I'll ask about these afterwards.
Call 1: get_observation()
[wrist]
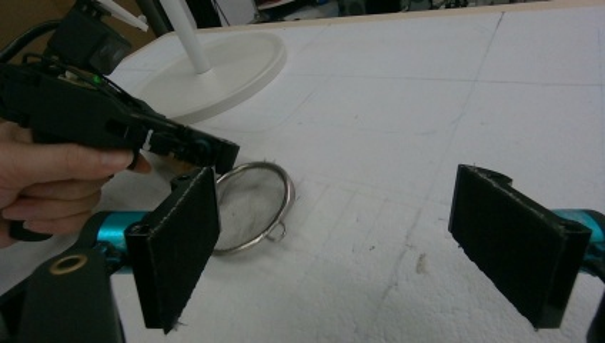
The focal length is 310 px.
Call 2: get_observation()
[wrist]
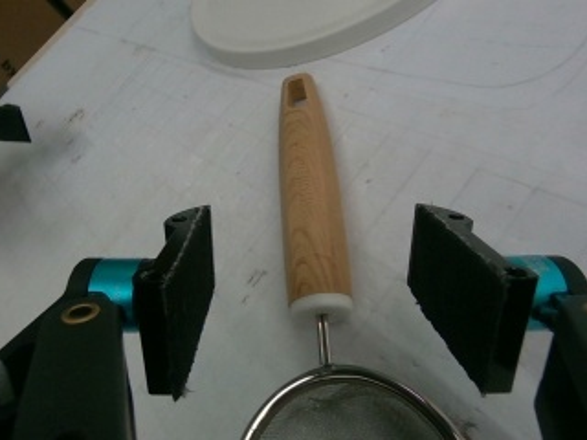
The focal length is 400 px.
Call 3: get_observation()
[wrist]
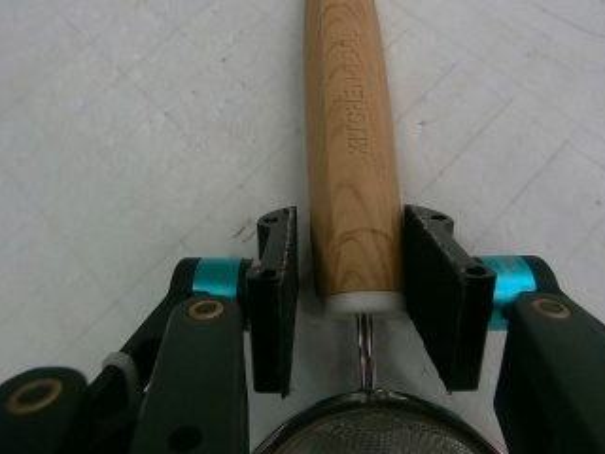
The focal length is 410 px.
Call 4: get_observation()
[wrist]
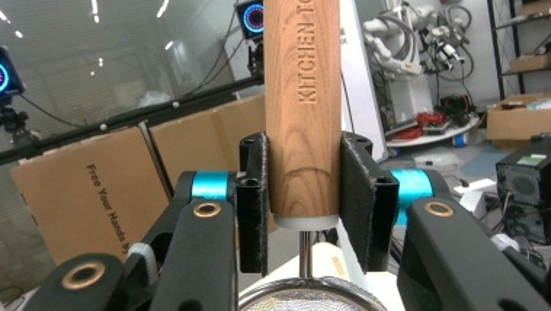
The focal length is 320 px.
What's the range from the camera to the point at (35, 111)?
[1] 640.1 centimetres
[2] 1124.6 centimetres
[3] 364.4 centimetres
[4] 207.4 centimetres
[4]
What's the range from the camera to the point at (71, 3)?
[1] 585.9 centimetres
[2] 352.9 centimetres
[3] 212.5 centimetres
[3]
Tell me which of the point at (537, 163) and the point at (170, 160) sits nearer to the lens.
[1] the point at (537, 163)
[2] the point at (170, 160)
[1]
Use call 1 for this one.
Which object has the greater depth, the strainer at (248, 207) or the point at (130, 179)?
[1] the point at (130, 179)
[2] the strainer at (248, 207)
[1]
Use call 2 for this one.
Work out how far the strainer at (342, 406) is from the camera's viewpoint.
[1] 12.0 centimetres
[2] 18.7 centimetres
[1]
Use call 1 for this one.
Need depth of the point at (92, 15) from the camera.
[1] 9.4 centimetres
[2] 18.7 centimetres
[2]
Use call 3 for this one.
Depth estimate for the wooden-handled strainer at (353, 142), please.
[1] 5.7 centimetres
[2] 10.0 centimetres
[2]
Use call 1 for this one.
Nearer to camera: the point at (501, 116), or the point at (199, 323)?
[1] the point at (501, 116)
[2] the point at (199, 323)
[2]
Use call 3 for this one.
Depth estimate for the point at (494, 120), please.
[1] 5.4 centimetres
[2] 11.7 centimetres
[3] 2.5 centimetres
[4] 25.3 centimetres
[2]
